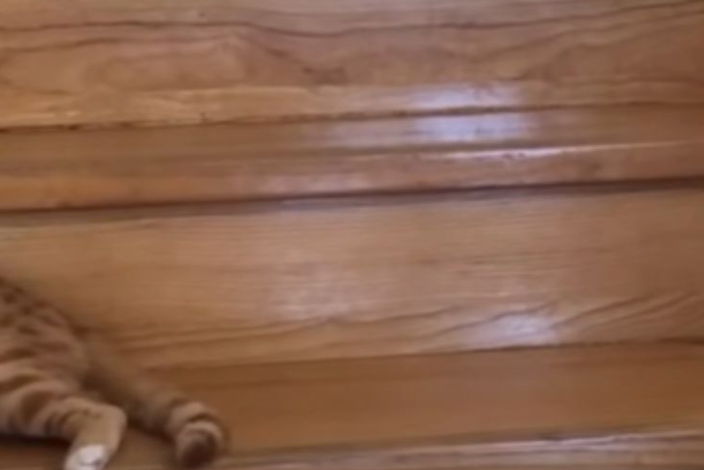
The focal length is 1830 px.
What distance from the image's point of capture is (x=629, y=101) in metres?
1.62

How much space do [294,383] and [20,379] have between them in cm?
21

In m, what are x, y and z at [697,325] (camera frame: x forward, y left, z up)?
(1.47, -0.28, -0.07)

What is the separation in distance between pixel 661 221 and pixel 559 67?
220 mm

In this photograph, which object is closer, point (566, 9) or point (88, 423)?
point (88, 423)

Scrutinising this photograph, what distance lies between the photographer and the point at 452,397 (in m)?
1.34

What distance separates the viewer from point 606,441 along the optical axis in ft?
4.06

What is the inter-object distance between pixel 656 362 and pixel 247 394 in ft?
1.04

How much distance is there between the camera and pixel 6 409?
4.29ft

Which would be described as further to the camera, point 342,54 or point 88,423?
point 342,54

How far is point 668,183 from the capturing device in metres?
1.45

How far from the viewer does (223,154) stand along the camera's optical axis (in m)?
1.46

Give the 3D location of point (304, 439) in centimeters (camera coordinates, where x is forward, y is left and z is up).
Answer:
(125, 3, -14)

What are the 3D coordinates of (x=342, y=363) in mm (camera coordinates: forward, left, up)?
(1448, 7, -102)

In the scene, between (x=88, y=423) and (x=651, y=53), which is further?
(x=651, y=53)

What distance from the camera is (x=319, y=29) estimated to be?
1.60 meters

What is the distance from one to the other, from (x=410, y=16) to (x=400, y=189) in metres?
0.25

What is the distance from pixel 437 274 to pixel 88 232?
0.28 metres

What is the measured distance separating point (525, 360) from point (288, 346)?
19 cm

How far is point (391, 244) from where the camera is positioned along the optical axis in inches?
57.1

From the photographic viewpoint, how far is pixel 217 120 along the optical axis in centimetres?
161
